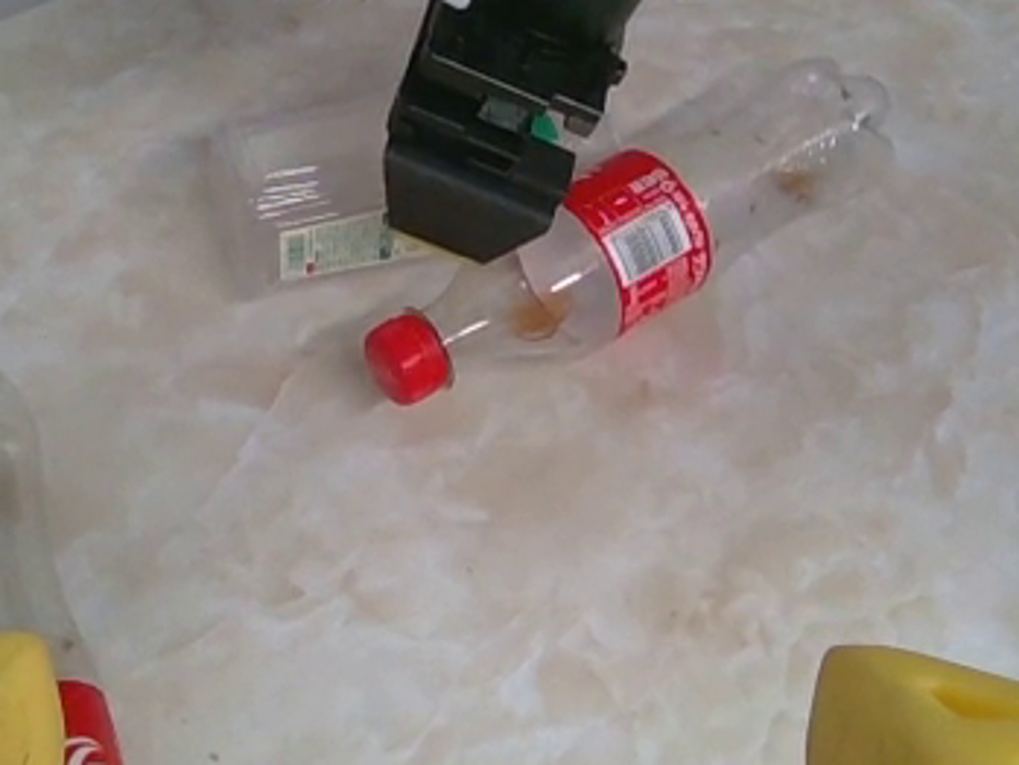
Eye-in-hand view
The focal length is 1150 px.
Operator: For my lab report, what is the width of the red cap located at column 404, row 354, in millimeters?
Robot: ~25 mm.
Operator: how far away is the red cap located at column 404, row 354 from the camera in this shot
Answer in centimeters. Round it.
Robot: ~40 cm.
